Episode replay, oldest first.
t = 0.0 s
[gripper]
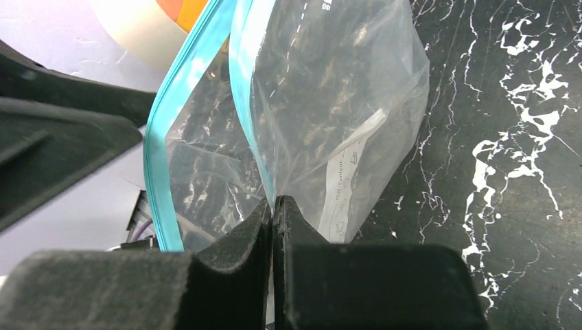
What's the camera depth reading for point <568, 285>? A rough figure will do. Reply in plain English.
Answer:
I'd estimate 23 centimeters.
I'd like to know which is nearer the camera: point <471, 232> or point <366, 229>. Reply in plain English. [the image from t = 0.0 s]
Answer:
Should be point <471, 232>.
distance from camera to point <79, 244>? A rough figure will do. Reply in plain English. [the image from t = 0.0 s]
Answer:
The camera is 62 centimeters from point <79, 244>.
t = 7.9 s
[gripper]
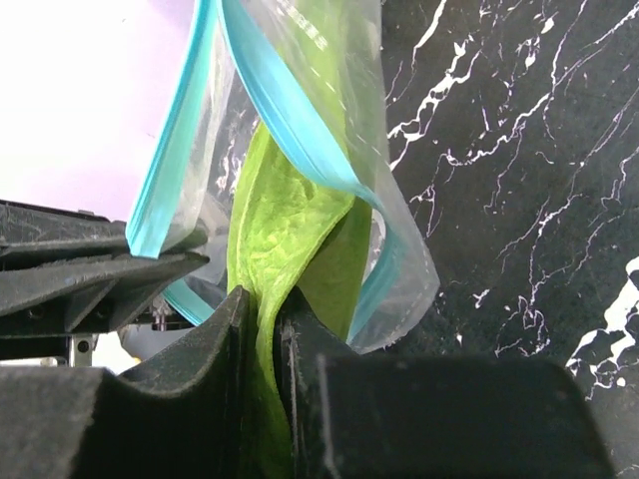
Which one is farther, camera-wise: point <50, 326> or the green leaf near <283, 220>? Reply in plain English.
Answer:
Point <50, 326> is deeper.
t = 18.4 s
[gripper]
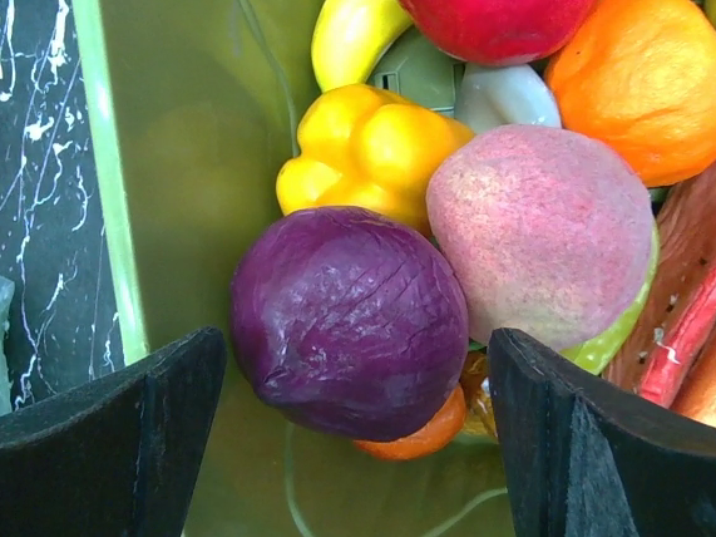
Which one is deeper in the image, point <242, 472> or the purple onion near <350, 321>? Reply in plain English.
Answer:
point <242, 472>
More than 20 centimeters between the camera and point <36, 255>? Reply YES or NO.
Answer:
YES.
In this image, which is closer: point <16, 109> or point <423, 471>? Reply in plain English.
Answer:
Point <423, 471> is nearer.
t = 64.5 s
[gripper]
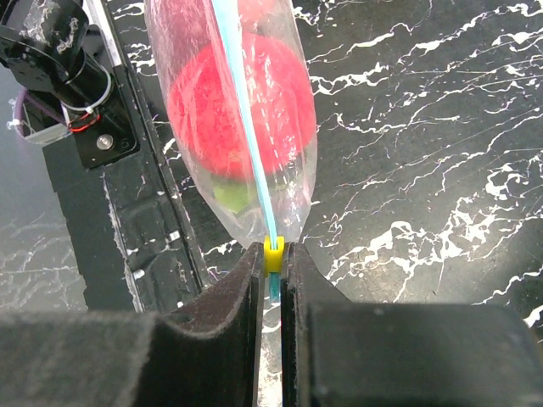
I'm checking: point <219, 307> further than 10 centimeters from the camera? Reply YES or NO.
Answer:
NO.
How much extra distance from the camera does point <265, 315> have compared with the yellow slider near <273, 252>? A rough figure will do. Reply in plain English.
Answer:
24 centimeters more distance.
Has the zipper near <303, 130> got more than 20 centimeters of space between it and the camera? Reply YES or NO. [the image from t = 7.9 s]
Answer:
NO.
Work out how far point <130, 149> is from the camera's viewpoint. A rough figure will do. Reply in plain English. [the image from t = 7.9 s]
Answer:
67 centimeters from the camera.
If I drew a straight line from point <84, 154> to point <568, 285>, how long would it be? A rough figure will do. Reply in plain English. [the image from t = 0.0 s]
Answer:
Close to 34 centimeters.
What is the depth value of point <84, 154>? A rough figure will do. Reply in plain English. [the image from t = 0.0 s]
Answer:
13 centimeters, roughly.
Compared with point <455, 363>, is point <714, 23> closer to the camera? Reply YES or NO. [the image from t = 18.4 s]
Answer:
NO.
